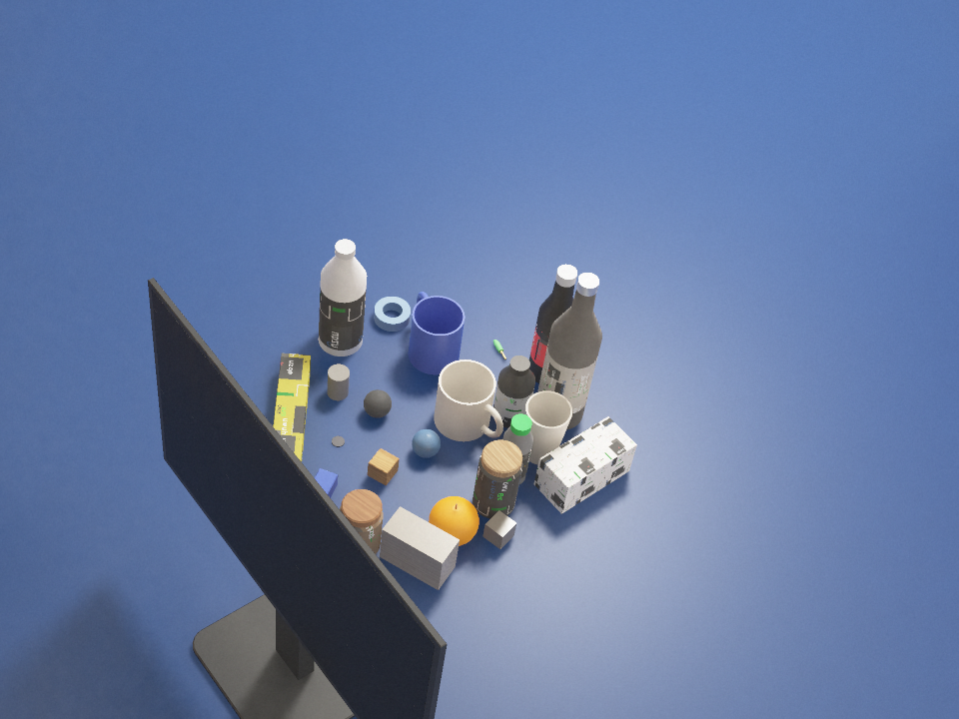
**Is the cube near <499, 529> at less than 460 cm from the camera?**
Yes.

**Is the surface at <295, 637> at less than 300 cm from the camera?**
Yes.

**Is the cylinder near <338, 381> at less than 100 cm from the camera?**
No.

**Is the surface at <563, 385> at less than 500 cm from the camera?**
Yes.

**Is the bottle near <342, 302> at less than 400 cm from the camera?**
Yes.

